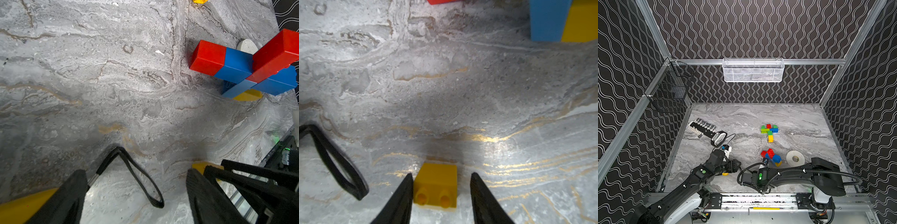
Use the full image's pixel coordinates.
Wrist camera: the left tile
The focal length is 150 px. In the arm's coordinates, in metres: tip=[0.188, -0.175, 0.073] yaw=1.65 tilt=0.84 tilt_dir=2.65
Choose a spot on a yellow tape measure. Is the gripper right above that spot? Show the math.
Yellow tape measure: pixel (2, 212)
Spot straight below the gripper: (106, 161)
Offset right in the picture ≈ -0.072 m
Offset up in the picture ≈ -0.018 m
Picture right, in the arm's axes = (cos(yaw), sin(yaw)) = (cos(1.65), sin(1.65)) = (-0.079, 0.997)
Picture up, in the arm's axes = (-sin(yaw), cos(yaw)) = (-0.997, -0.079)
Move = offset right * picture right + offset up * picture up = -0.072 * (-0.079, 0.997) + (-0.018) * (-0.997, -0.079) = (0.024, -0.070) m
Goal = tip + move = (0.188, -0.175) + (0.024, -0.070) = (0.212, -0.245) m
Length of the move = sqrt(0.024^2 + (-0.070)^2) = 0.074 m
Lined up (within 0.02 m)? 0.074 >= 0.02, so no
